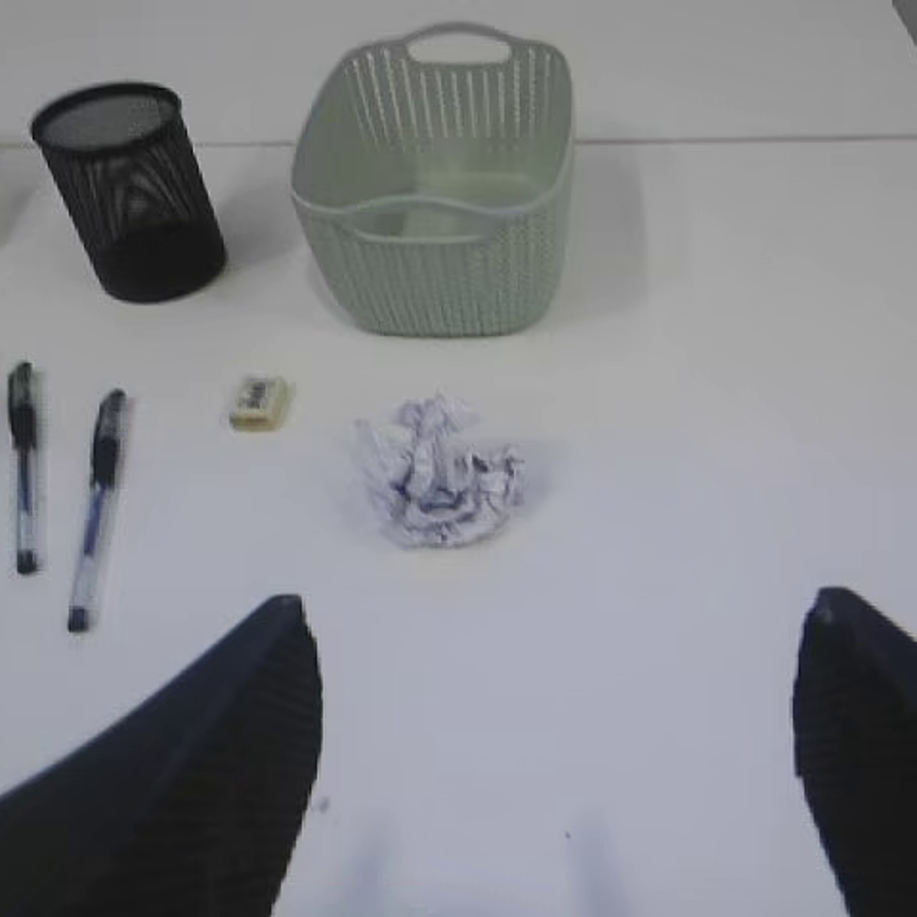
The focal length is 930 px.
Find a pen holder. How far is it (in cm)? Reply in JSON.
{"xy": [138, 157], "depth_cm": 52.1}
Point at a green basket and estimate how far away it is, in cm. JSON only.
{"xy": [430, 167], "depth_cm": 67.1}
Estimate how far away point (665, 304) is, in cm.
57.0
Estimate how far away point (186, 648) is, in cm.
41.1
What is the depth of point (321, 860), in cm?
34.7
